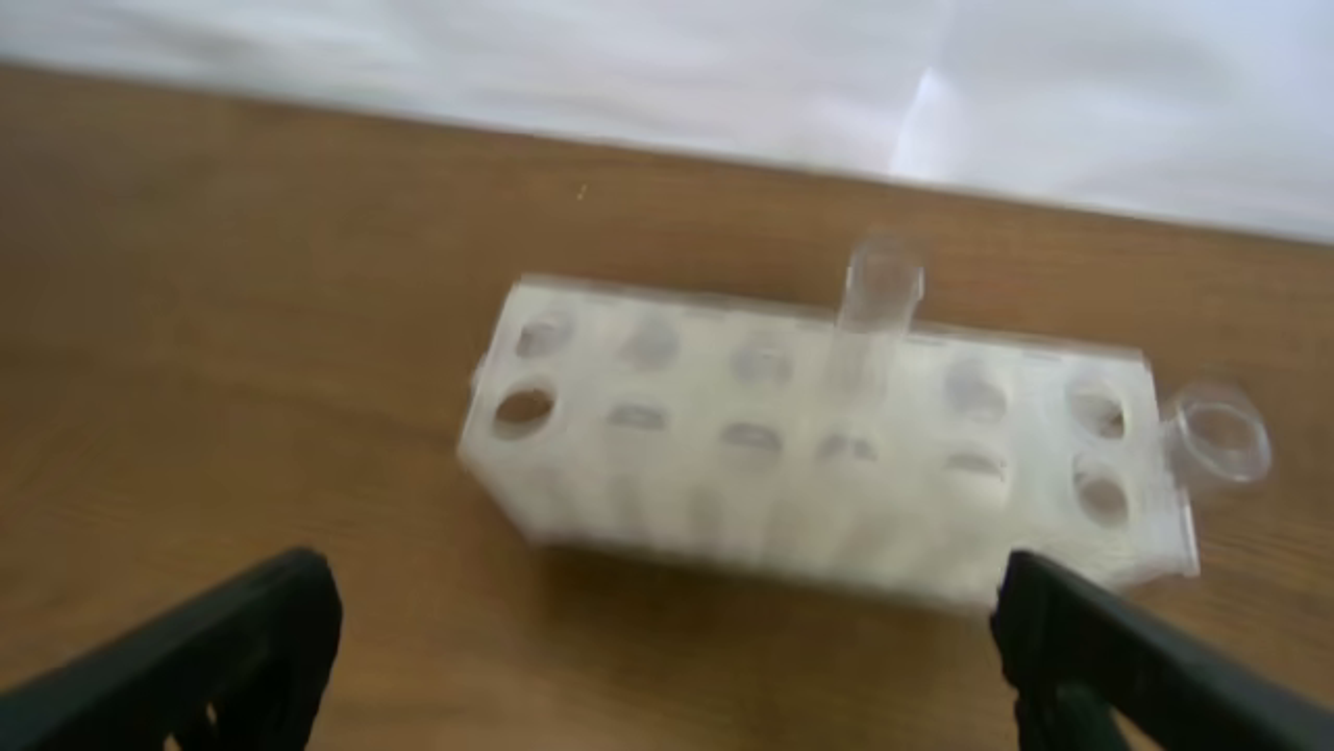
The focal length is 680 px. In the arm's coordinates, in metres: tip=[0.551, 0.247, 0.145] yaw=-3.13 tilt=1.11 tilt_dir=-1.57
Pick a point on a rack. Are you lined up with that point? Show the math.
Rack: at (822, 451)
Going straight down, the gripper lands at: (694, 689)
Gap right in the image ≈ 0.034 m
Gap up in the image ≈ 0.050 m
Image right, in the arm's axes = (cos(yaw), sin(yaw)) = (cos(-3.13), sin(-3.13)) = (-1.000, -0.012)
Image up, in the arm's axes = (-sin(yaw), cos(yaw)) = (0.012, -1.000)
Move = gap right × image right + gap up × image up = 0.034 × (-1.000, -0.012) + 0.050 × (0.012, -1.000) = (-0.033, -0.050) m
New position = tip + move = (0.551, 0.247) + (-0.033, -0.050) = (0.518, 0.197) m
Length of the move = √((-0.033)² + (-0.050)²) = 0.060 m
Lined up (within 0.02 m)? 0.060 ≥ 0.02, so no
